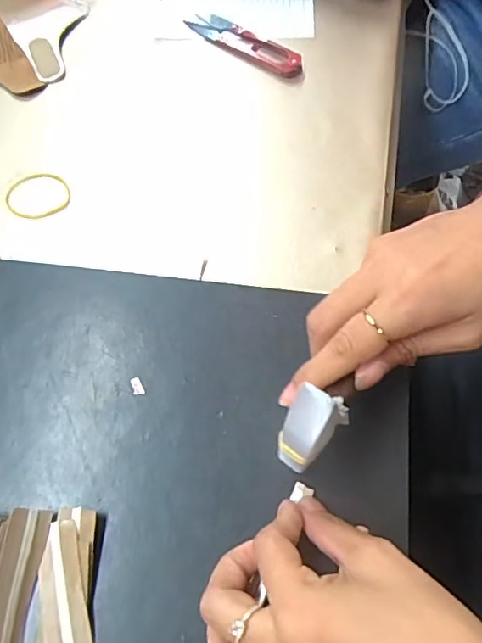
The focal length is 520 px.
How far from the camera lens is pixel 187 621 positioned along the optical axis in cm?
26.6

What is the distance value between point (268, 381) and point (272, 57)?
0.289 m

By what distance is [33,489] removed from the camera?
29.4 cm

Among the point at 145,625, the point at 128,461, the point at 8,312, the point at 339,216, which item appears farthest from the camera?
the point at 339,216

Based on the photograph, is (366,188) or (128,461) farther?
(366,188)

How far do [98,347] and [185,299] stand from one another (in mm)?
62

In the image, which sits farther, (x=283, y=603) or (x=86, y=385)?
(x=86, y=385)

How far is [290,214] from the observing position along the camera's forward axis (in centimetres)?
39.1

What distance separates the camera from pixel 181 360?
32.3 centimetres

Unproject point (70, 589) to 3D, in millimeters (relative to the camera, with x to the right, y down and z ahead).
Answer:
(-89, 139, 268)

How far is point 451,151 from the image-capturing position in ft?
2.027

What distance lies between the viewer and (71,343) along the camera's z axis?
33.0 cm

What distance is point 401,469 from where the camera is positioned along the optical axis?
0.295 metres

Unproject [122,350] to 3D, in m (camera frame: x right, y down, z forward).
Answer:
(-0.074, 0.018, 0.325)

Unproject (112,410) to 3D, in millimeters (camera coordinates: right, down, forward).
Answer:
(-77, 53, 310)

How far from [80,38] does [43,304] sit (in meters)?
0.266

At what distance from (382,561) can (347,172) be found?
284mm

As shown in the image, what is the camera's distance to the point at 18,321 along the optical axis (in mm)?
335

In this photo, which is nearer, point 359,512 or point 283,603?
point 283,603

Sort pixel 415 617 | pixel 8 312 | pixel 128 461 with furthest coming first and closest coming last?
pixel 8 312 > pixel 128 461 > pixel 415 617

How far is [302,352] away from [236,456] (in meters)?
0.074

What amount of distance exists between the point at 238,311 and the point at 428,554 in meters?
0.286

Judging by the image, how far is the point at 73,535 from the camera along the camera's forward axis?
27.6 centimetres
